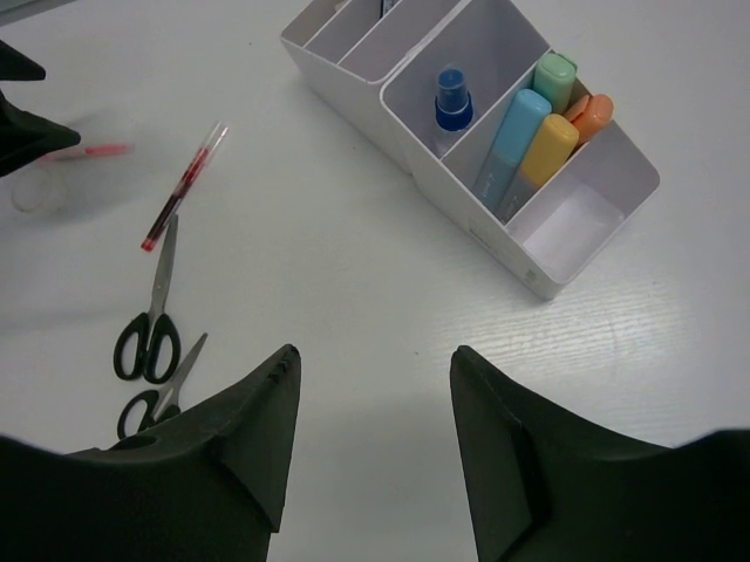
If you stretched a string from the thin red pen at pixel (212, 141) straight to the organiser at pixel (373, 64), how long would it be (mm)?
Approx. 209 millimetres

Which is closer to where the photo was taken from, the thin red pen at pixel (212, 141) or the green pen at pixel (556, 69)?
The green pen

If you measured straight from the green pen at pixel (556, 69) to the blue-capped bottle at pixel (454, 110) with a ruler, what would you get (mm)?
Approx. 59 millimetres

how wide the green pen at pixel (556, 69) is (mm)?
Approx. 21 millimetres

